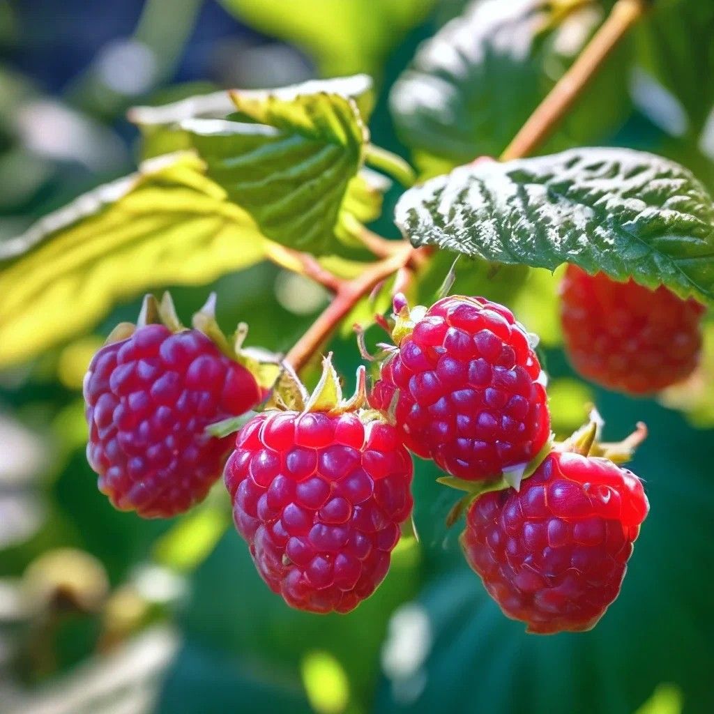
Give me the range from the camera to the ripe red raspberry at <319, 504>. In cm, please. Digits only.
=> 14.2
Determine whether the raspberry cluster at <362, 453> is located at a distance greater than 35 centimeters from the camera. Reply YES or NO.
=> NO
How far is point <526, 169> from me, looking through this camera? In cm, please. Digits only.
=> 15.4
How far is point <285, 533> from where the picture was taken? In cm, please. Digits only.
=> 14.3
